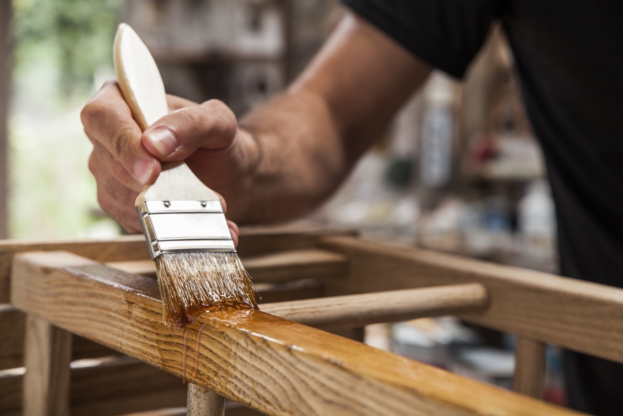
### Find the true width of the wooden rail at (383,306). In centimetres, please.
1.8 cm wide.

### How much length does the brush bristles at (202,284) have? In centimetres, please.
5.0 cm or so.

### Of the wooden rail at (383,306) and the wooden slat at (270,265), which one is farther from the camera?
Farther: the wooden slat

### Before I go further, how long is the wooden brush handle at (148,113)? In centimetres, please.
It's 11.5 cm long.

### If you measured straight from the wooden brush handle at (148,113) to the brush bristles at (202,284) with a ruler, what would you get? In centimetres, please.
Close to 12.8 cm.

